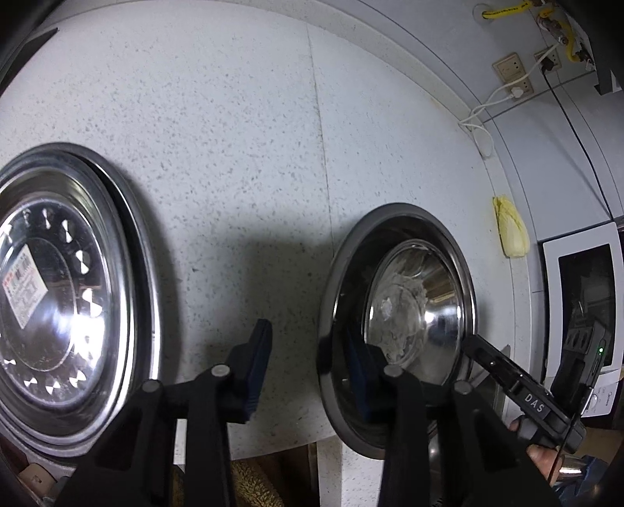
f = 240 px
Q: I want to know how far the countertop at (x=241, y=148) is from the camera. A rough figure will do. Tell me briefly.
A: Roughly 16 cm from the viewpoint.
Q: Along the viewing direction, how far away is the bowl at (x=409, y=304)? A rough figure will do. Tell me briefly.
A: Around 19 cm.
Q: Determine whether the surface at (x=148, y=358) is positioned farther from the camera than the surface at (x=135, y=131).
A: no
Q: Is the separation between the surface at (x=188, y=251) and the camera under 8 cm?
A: no
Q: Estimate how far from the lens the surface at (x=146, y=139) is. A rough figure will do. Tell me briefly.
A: It's 12 cm away.
